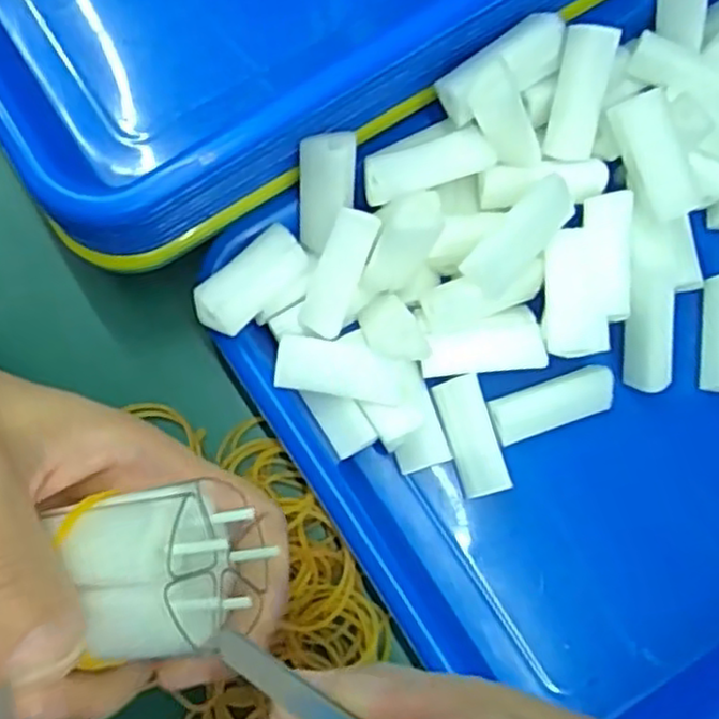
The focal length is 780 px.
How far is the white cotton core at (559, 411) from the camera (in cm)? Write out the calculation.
Edges: (494, 426), (614, 382)
Actual span ~ 4.9 cm
Span in the image = sqrt((614 - 494)**2 + (426 - 382)**2) = 128 px
Distance from the camera = focal length * actual span / span in the image = 780 * 4.9 / 128 = 29.9 cm
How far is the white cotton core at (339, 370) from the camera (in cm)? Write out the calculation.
Edges: (276, 358), (406, 381)
Actual span ~ 4.9 cm
Span in the image = sqrt((406 - 276)**2 + (381 - 358)**2) = 132 px
Distance from the camera = focal length * actual span / span in the image = 780 * 4.9 / 132 = 29.0 cm
